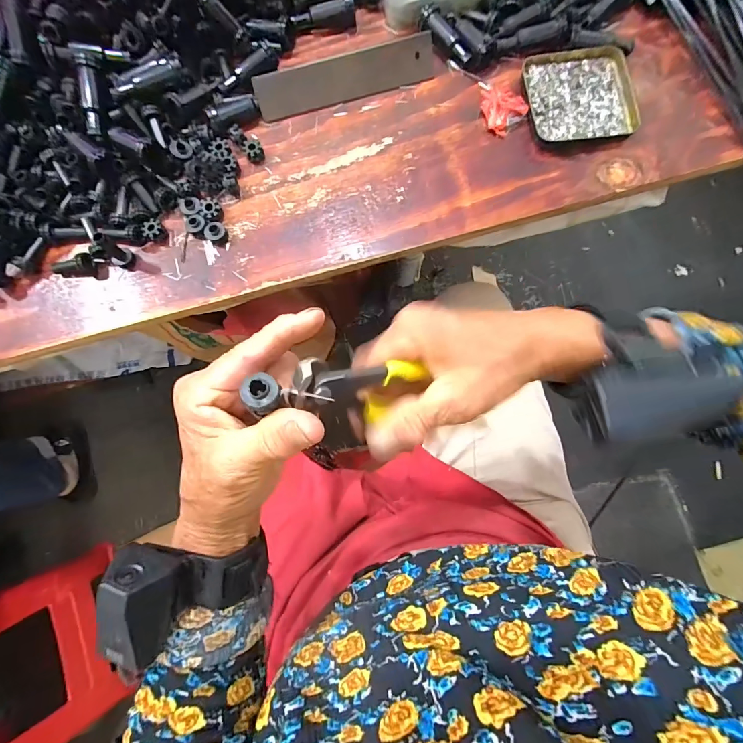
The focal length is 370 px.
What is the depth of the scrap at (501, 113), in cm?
36.3
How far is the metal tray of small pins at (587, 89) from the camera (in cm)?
36.0
